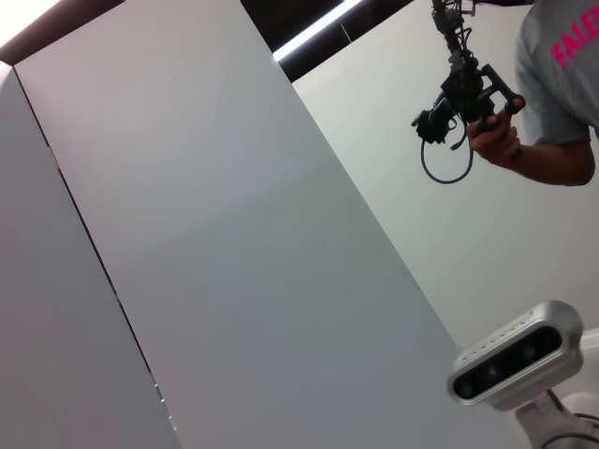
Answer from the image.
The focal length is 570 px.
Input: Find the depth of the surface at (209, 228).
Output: It's about 0.892 m away.
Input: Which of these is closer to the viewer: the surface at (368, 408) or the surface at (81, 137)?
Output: The surface at (368, 408), by the look of it.
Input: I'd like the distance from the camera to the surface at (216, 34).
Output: About 0.961 m from the camera.
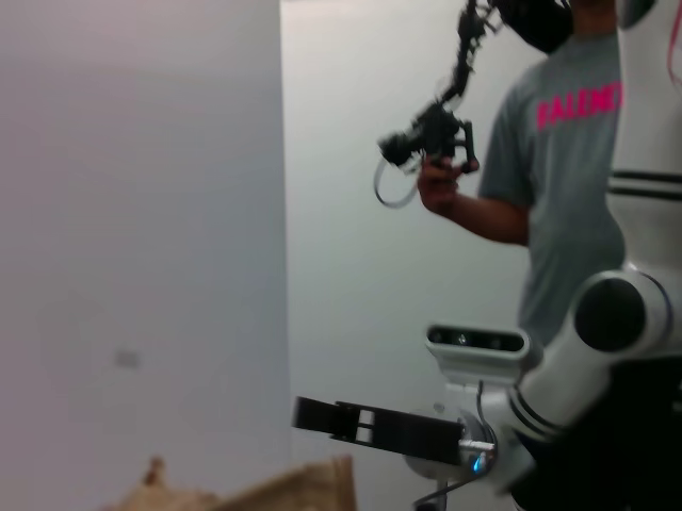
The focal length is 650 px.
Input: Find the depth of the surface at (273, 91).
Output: It's about 0.912 m away.
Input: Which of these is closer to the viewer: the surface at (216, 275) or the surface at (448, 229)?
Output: The surface at (216, 275), by the look of it.
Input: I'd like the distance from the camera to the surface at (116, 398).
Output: About 0.847 m from the camera.
